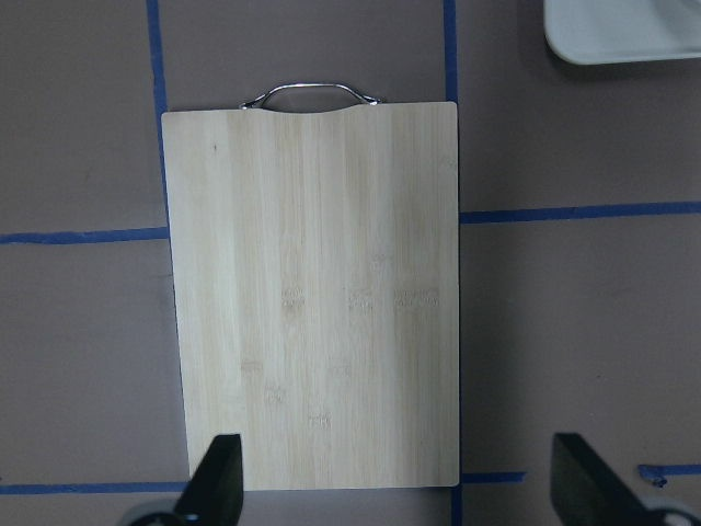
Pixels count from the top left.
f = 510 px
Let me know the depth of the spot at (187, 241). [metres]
0.429 m.
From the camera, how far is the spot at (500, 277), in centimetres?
43.7 cm.
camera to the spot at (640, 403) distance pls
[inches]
17.6 in.
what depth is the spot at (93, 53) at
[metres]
0.420 m.
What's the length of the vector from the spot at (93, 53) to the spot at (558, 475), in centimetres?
45.5 cm.
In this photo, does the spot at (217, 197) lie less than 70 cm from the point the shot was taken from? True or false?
True.
